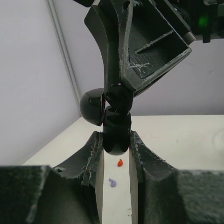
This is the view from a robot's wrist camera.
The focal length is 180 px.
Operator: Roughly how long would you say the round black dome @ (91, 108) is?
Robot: It measures roughly 2.4 cm.
